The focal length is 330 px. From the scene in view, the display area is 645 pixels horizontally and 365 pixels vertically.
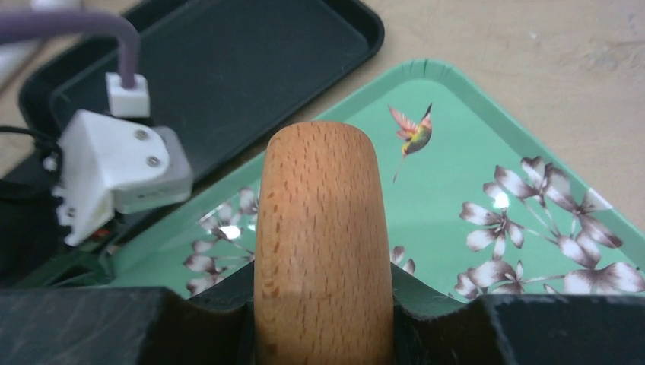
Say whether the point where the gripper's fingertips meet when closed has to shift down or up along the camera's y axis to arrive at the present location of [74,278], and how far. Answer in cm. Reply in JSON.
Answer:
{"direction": "down", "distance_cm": 4.3}

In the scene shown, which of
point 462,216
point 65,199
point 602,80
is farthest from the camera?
point 602,80

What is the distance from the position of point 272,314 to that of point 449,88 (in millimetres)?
295

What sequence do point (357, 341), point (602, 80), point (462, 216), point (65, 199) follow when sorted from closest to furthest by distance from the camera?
point (357, 341) → point (65, 199) → point (462, 216) → point (602, 80)

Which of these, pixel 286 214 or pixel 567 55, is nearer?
pixel 286 214

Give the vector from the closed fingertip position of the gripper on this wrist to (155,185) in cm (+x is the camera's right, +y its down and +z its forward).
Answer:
(-8.9, -2.7, 2.4)

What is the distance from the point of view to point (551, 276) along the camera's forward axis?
0.798 ft

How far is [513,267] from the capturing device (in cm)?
24.9

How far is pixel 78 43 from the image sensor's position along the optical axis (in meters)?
0.368

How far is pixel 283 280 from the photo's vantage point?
6.9 centimetres

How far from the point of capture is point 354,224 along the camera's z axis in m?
0.076

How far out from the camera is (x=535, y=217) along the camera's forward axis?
25.9cm

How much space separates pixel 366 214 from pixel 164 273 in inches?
10.34

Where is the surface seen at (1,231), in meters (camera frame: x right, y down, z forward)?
(-0.168, 0.023, 0.168)

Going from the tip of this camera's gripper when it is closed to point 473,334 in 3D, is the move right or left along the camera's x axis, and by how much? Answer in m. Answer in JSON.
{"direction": "right", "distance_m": 0.018}

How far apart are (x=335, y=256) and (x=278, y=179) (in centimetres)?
2.4

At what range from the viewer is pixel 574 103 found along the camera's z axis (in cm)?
29.2

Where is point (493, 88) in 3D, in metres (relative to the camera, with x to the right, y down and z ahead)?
(0.154, -0.092, 0.307)

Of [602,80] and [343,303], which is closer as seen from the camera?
[343,303]

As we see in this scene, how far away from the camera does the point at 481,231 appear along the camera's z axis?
10.27 inches

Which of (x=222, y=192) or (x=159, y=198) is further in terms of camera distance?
(x=222, y=192)

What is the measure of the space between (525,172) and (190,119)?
0.317 m

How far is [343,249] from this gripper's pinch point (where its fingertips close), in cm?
7.7

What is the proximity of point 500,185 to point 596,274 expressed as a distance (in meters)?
0.091

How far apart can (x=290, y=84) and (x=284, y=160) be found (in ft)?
0.891

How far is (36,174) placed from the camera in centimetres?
19.1

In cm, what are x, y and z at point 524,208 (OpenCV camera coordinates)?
(15.7, 1.7, 26.3)
